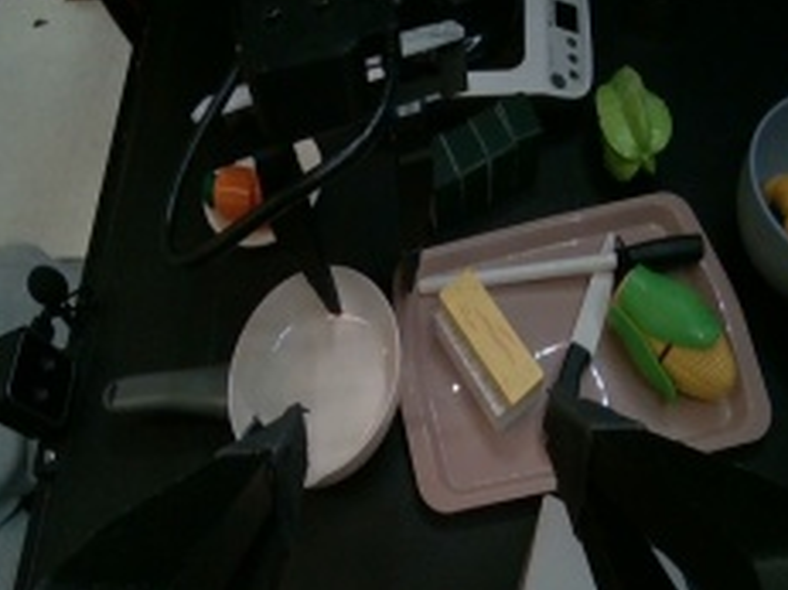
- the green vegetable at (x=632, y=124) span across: 5 centimeters
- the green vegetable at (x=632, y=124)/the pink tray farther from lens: the green vegetable
